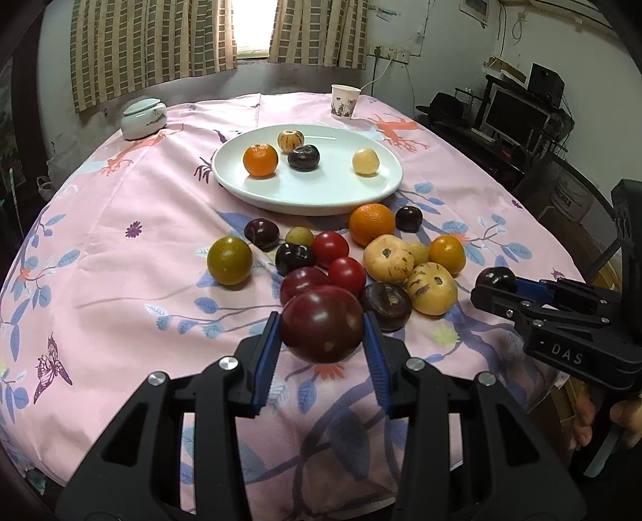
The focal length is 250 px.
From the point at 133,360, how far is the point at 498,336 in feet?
0.947

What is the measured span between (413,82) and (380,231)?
1.426 m

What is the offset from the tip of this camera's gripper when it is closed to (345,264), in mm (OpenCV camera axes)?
(19, -27, 61)

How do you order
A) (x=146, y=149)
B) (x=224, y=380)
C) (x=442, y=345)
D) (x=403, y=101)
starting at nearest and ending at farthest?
(x=224, y=380)
(x=442, y=345)
(x=146, y=149)
(x=403, y=101)

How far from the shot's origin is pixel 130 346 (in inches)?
5.54

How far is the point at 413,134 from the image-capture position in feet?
1.614

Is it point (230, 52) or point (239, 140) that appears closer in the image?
point (239, 140)

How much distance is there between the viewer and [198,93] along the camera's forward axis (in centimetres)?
92.7

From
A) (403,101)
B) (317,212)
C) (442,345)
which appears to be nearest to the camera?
(442,345)

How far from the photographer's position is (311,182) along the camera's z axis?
1.017ft

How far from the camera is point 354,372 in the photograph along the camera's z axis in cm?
14.9

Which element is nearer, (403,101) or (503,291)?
(503,291)

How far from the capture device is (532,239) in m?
0.276

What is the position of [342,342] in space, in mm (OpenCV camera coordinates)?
(9, 37, 99)

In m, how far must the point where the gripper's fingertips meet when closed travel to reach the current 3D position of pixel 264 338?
0.044

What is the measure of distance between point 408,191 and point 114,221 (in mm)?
410

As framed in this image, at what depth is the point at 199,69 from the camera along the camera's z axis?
77.3 centimetres

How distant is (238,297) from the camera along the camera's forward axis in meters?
0.189

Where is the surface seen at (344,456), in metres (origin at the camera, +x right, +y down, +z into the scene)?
(0.013, 0.115, 0.105)

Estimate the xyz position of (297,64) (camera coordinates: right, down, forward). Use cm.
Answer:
(-11.8, -94.9, 96.2)

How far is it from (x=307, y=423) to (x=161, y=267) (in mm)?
187

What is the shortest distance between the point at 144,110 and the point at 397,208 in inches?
24.61

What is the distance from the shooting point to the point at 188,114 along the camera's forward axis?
0.536m

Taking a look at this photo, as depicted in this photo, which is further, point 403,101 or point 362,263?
point 403,101

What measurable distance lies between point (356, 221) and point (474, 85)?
5.378 ft

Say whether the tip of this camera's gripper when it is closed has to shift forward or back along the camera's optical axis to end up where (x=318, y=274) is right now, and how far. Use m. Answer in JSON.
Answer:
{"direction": "forward", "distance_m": 0.045}

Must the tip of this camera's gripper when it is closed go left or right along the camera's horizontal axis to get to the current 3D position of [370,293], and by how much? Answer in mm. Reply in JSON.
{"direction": "right", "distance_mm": 37}
